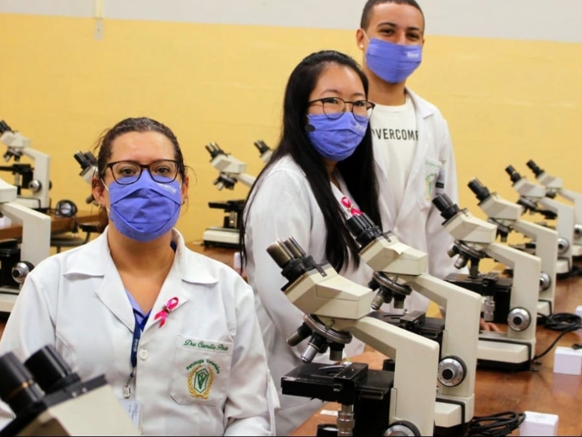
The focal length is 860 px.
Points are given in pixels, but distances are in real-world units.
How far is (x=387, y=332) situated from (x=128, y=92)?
4.67m

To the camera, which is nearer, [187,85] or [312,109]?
[312,109]

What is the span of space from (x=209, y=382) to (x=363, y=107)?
0.97m

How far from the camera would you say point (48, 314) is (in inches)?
64.2

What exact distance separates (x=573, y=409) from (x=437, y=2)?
3.80 metres

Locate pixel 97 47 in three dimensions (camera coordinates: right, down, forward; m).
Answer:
(-1.33, -1.17, 5.93)

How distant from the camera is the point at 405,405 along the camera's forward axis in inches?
60.7

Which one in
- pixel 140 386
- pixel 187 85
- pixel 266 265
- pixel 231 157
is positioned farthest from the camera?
pixel 187 85

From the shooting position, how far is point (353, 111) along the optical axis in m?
2.31

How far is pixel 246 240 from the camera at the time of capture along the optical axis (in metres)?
2.25

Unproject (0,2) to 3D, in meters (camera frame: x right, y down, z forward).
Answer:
(-2.05, -1.52, 6.09)

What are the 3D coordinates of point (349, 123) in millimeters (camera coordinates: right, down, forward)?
(157, -253, 2295)

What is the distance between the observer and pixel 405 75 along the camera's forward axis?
3128 mm

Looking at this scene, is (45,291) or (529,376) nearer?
(45,291)

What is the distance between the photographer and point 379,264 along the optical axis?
5.84 ft

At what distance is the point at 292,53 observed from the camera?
5.63 meters

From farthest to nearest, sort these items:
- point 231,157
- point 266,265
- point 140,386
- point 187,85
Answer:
point 187,85, point 231,157, point 266,265, point 140,386

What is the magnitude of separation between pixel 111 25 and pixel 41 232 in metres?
3.47

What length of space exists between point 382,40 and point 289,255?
1.78m

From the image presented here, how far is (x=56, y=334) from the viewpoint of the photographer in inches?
64.1

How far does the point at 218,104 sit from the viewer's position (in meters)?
5.76

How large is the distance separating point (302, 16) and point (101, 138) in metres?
3.87
